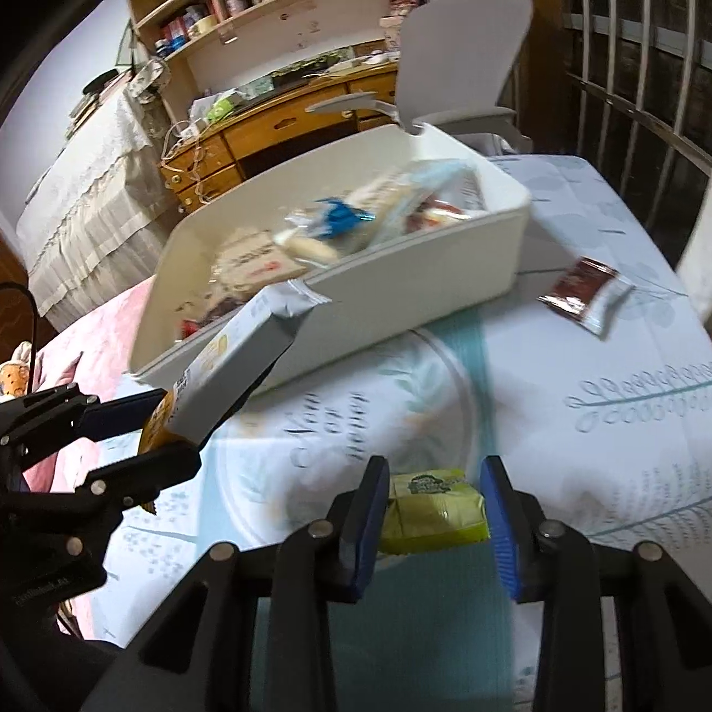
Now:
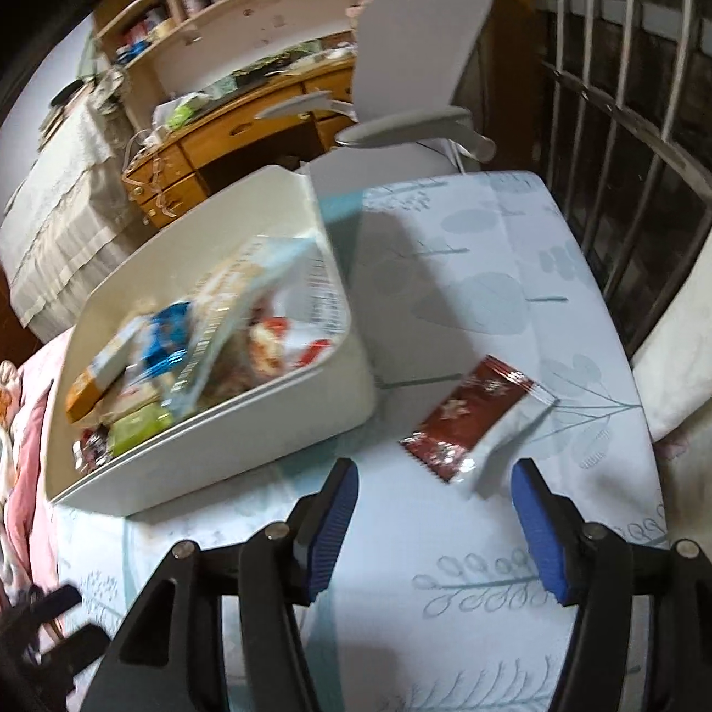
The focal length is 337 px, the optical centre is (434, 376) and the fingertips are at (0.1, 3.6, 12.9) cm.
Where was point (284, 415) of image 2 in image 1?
[472, 256]
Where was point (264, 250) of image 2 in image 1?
[425, 165]
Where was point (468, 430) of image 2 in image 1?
[586, 292]
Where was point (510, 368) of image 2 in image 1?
[599, 263]
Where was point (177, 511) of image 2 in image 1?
[297, 390]
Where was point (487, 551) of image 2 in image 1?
[614, 376]
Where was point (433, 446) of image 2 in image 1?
[565, 301]
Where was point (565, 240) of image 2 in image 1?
[614, 199]
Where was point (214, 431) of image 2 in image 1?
[411, 261]
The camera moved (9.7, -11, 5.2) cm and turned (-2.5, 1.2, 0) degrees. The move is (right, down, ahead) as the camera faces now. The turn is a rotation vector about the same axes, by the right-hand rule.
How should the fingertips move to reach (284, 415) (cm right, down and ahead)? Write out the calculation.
Same point in image 1: (472, 256)
Lens distortion: too large to triangulate
Estimated depth ≈ 15.6 cm
Right of the camera ≈ -7.5 cm
Down from the camera ≈ 2.0 cm
Offset = (right, down, depth) - fingertips = (-7.5, 2.0, 15.6) - (0.1, 3.6, 12.9) = (-7.6, -1.6, 2.7) cm
Between the fingers? no
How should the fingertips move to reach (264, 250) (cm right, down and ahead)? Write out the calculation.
Same point in image 1: (425, 165)
Lens distortion: too large to triangulate
Estimated depth ≈ 19.0 cm
Right of the camera ≈ -11.2 cm
Down from the camera ≈ -8.3 cm
Offset = (right, down, depth) - fingertips = (-11.2, -8.3, 19.0) - (0.1, 3.6, 12.9) = (-11.3, -11.9, 6.1) cm
Between the fingers? no
